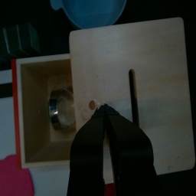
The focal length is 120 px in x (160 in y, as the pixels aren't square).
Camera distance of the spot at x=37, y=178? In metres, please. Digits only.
0.249
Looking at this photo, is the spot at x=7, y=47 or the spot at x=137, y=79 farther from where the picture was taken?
spot at x=7, y=47
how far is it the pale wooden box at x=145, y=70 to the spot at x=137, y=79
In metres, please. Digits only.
0.014
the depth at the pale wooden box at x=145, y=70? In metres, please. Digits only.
0.143
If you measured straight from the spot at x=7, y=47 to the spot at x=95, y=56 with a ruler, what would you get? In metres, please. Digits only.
0.185
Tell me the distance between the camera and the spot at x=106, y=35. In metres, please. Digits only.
0.145
